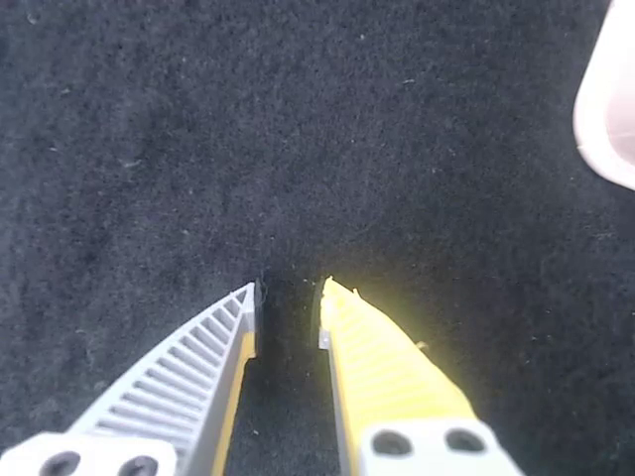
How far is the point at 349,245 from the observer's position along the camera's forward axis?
12.5 cm

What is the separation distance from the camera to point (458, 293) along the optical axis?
12.9 centimetres

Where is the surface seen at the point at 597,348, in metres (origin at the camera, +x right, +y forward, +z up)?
(0.086, 0.133, -0.034)

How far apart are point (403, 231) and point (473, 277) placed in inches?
0.96

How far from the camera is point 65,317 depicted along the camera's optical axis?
119mm

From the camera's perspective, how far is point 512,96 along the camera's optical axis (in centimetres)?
12.7

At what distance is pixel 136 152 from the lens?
0.12 metres

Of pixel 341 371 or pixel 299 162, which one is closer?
pixel 341 371

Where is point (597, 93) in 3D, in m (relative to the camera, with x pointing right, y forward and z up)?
(0.082, 0.128, 0.039)

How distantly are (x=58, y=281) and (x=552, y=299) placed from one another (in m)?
0.14

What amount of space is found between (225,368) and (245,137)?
60mm

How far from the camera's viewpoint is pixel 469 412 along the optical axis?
0.259 ft

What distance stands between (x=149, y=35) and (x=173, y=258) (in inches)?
2.32

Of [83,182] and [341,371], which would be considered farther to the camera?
[83,182]

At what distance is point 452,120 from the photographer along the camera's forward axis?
12.6 centimetres

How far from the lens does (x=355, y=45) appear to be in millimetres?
123

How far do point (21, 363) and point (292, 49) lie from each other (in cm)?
10.9

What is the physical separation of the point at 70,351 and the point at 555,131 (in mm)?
146

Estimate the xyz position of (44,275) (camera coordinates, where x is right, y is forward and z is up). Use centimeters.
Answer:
(-6.8, 11.8, -1.1)

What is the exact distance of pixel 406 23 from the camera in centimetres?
12.4
